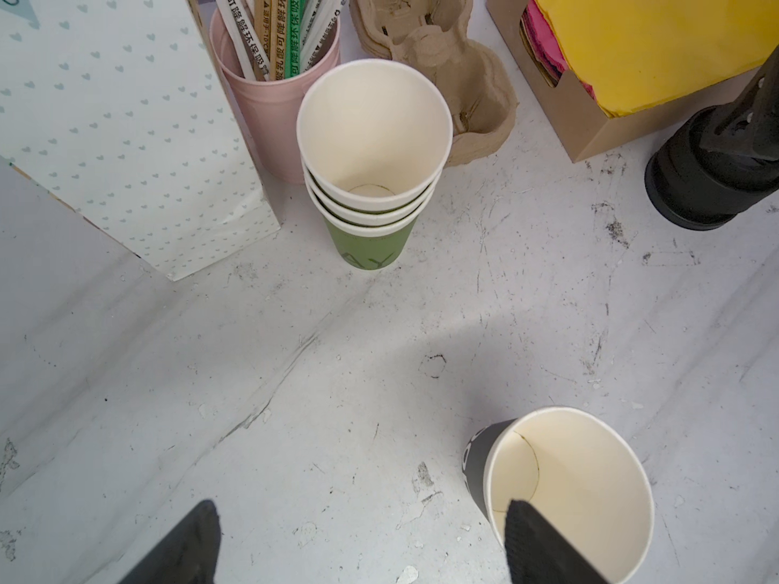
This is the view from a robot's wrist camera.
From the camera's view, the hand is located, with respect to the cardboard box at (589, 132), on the left.
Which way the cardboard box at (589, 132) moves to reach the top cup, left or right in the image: left.
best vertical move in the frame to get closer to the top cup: up
